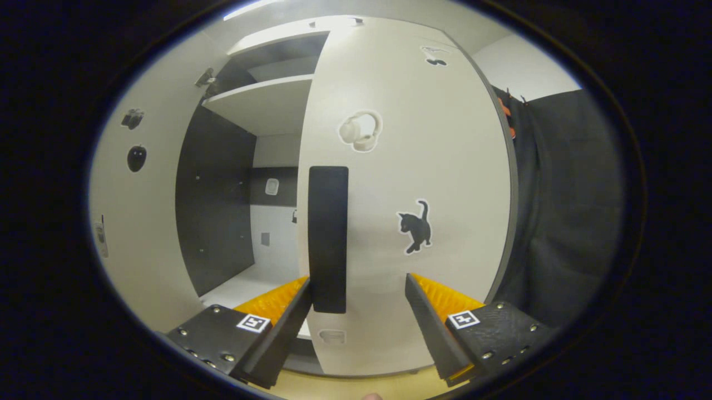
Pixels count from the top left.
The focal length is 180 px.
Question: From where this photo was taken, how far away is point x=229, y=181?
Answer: 35.1 cm

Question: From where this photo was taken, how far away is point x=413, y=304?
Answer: 11.8 cm

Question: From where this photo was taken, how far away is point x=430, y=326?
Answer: 7.4 cm

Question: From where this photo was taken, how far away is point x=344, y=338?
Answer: 16.6 cm

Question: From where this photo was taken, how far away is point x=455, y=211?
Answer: 16.4 cm

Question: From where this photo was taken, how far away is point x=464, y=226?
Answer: 16.4 cm

